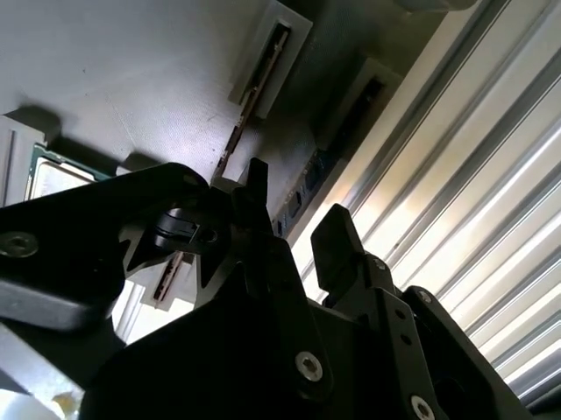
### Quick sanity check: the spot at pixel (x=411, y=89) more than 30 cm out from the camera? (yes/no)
No.

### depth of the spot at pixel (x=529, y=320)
~21.7 cm.

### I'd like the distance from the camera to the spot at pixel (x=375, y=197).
~17.3 cm.

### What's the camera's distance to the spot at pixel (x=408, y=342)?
~8.1 cm.

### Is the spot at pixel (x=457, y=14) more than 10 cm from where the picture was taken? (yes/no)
Yes.

